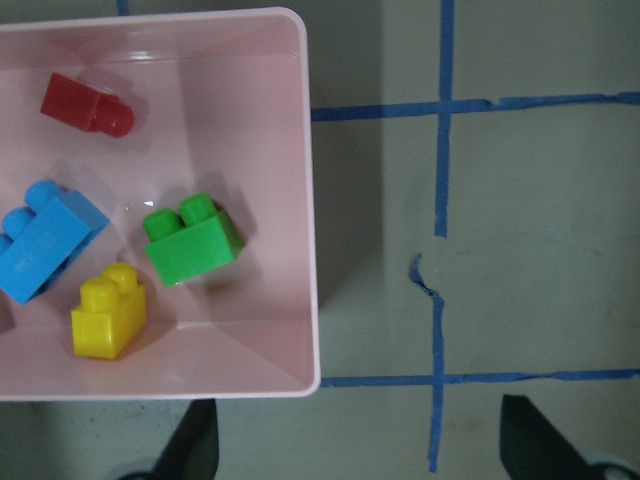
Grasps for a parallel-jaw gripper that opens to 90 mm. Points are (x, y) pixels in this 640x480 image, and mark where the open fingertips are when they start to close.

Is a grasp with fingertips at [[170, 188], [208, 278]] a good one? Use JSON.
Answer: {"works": true}

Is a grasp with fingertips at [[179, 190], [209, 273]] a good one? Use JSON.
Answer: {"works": true}

